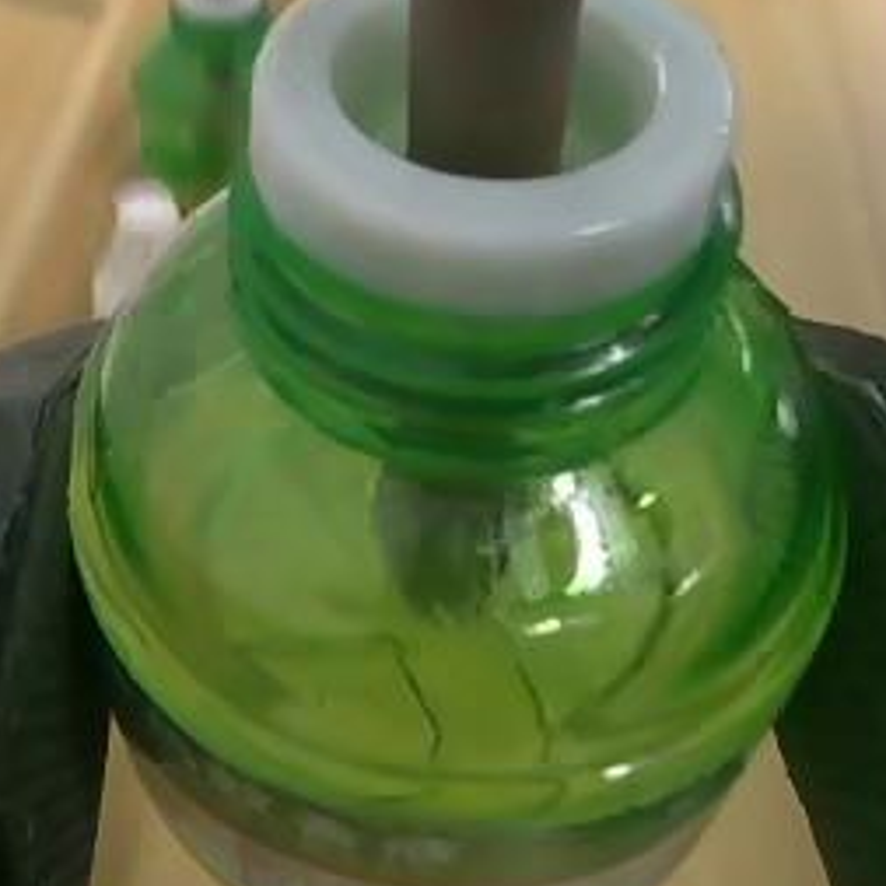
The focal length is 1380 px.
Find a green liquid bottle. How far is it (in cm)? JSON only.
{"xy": [460, 513], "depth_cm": 6.5}
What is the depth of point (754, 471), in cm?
7.0
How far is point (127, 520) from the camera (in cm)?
7.0
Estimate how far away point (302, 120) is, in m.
0.062
